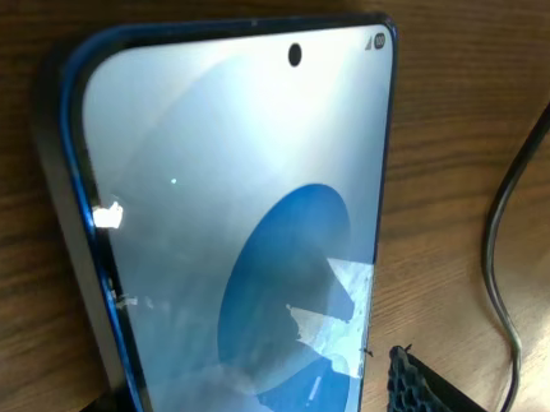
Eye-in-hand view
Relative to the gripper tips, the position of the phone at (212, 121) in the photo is higher.
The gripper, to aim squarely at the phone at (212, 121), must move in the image up.
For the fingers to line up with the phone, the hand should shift 1.0 cm to the left.
